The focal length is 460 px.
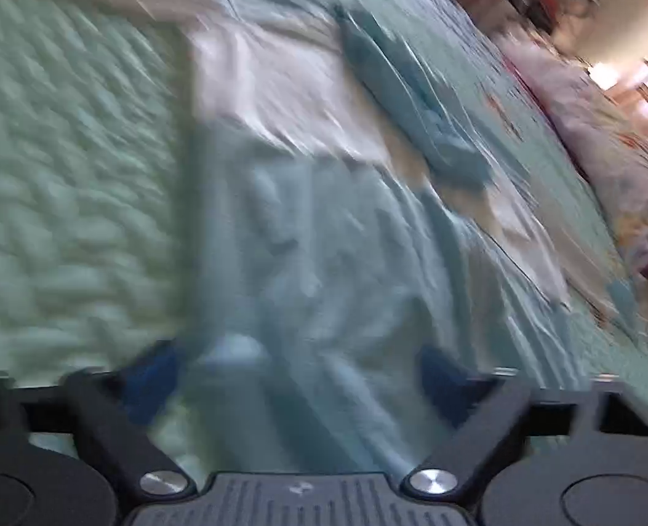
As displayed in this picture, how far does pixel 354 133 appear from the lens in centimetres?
34.1

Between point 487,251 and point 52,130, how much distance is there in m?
0.325

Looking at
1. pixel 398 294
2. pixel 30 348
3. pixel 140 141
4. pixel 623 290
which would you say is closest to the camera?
pixel 30 348

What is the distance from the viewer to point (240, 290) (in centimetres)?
19.1

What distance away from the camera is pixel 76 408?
3.07 inches

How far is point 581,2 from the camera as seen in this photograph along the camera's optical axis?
1.974 meters

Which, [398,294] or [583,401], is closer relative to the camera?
[583,401]

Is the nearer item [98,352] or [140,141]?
[98,352]

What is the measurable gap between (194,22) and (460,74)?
0.620m

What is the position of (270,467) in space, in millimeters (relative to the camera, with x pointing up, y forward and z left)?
(-78, 162, 20)

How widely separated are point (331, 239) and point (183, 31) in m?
0.175

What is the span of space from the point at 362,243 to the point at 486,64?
3.480 feet

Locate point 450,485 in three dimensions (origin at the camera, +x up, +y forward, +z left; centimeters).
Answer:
(-3.4, 6.2, -1.9)

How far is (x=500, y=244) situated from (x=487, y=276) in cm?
9.6

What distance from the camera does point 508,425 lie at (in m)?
0.078

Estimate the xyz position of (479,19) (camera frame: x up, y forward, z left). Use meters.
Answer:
(1.307, 2.142, -0.869)

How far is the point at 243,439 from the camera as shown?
160 millimetres

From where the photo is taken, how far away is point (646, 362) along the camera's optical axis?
66.8cm

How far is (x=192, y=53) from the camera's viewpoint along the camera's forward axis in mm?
261

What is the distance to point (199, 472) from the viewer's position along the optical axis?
0.145m

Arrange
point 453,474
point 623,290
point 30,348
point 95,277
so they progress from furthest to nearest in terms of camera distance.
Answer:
point 623,290 > point 95,277 > point 30,348 > point 453,474

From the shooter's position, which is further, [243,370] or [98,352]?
[243,370]

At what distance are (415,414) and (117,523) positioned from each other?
19.6 centimetres
